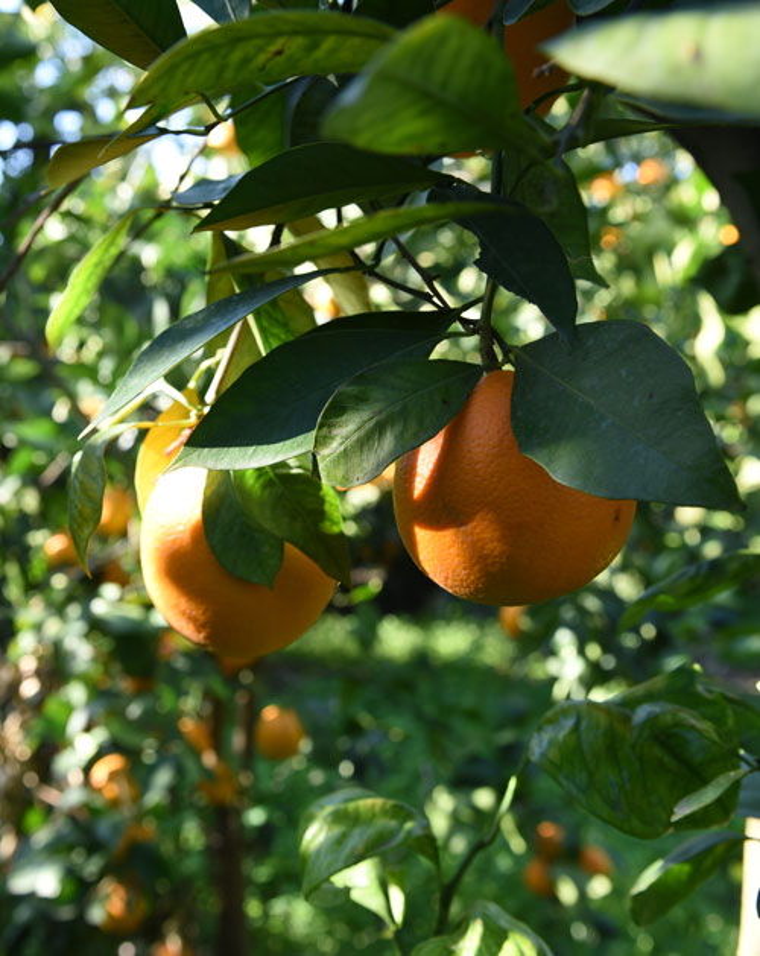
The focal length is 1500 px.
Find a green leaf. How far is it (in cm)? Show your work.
Pixel: (362, 233)
Opposite edges: (225, 266), (502, 205)
Size in the image = √((502 - 225)² + (266 - 205)²) = 284 px
True size ≈ 7.8 cm
Distance = focal length × true size / size in the image = 1500 × 7.8 / 284 = 41.2 cm
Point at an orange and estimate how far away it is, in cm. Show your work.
Pixel: (500, 511)
Opposite edges: (412, 450), (592, 578)
Size in the image = √((592 - 412)² + (578 - 450)²) = 221 px
True size ≈ 7.8 cm
Distance = focal length × true size / size in the image = 1500 × 7.8 / 221 = 52.9 cm
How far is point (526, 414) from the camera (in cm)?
49.1
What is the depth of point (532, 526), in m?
0.53
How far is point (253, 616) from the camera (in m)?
0.62
